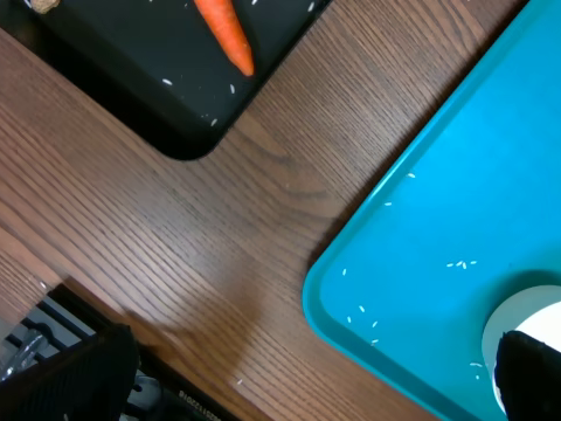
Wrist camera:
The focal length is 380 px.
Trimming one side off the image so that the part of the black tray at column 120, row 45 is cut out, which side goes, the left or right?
Left
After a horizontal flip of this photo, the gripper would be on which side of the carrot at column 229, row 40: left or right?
Left
